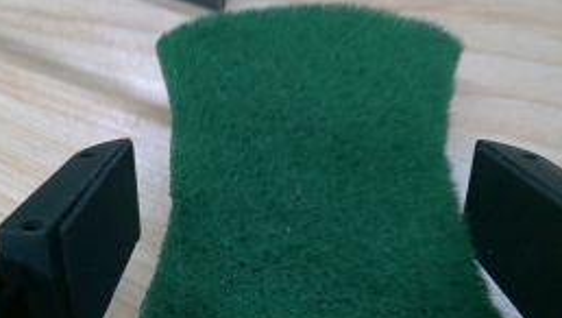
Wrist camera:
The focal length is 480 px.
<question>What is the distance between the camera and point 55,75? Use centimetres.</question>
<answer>14.8 cm</answer>
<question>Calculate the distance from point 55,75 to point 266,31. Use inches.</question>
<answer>2.7 in</answer>
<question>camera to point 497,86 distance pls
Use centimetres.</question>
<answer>14.6 cm</answer>
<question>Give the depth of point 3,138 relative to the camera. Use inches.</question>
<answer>5.4 in</answer>
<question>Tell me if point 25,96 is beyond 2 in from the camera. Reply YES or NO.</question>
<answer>YES</answer>
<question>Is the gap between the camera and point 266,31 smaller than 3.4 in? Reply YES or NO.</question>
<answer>NO</answer>
